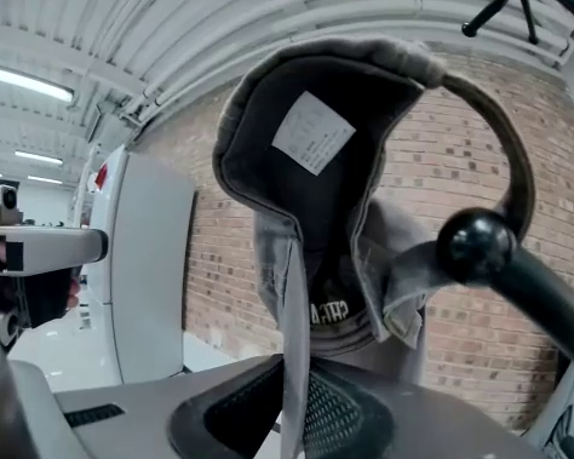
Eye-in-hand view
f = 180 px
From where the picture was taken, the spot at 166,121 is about 186.0cm away.
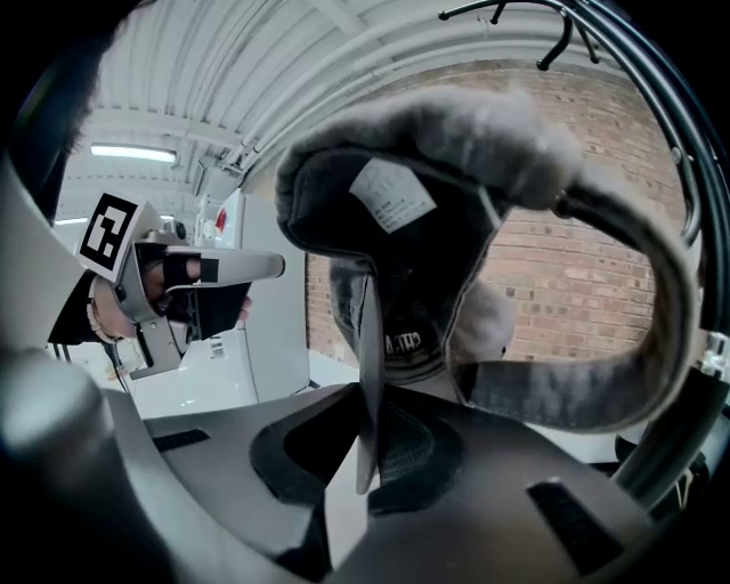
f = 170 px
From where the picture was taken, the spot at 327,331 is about 130.1cm away.
